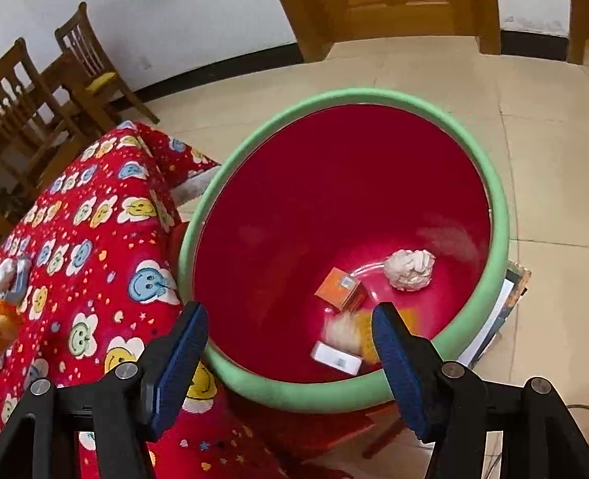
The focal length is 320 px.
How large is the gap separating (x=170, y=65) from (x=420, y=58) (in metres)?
1.505

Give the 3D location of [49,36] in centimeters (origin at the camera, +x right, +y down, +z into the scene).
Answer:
(-198.2, -160.0, 157.4)

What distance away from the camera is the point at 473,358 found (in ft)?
1.068

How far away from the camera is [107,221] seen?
0.244 metres

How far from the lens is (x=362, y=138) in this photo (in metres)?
0.273

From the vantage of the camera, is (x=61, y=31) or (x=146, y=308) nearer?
(x=146, y=308)

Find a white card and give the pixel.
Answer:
(336, 358)

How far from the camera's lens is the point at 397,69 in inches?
46.37

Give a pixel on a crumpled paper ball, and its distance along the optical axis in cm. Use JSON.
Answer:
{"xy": [410, 268], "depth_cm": 35.7}

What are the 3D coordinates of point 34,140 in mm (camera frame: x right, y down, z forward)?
(-1048, -383, 913)

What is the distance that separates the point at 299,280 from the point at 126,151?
0.856ft

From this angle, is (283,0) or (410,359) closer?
(410,359)

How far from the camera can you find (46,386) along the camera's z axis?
0.189 feet

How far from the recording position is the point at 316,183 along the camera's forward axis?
0.321 m

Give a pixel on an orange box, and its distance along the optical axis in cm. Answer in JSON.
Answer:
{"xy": [341, 288], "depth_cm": 39.0}

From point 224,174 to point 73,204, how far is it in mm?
199

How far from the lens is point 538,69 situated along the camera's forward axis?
89.3 cm

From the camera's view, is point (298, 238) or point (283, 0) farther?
point (283, 0)

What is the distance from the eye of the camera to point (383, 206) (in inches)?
13.50

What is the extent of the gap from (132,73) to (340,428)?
2.425m
